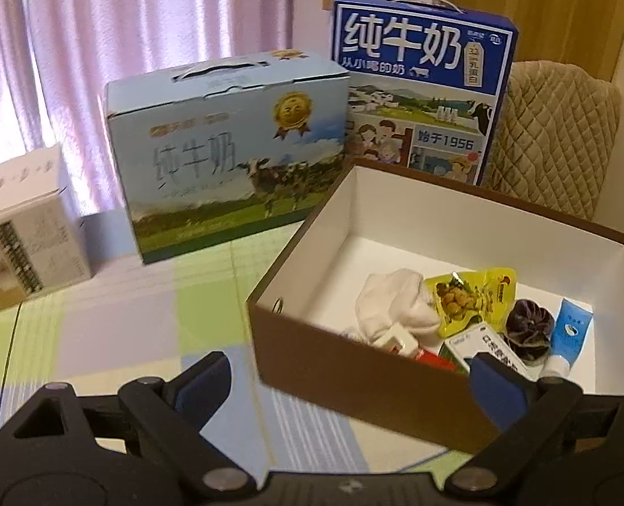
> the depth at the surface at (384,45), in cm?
47.7 cm.
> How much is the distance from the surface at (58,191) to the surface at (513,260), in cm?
53.0 cm.
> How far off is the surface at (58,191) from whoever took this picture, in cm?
40.1 cm.
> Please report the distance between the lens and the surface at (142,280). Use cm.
49.1 cm.
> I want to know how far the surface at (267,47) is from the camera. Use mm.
1267 mm.
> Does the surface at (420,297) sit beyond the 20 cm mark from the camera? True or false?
True.
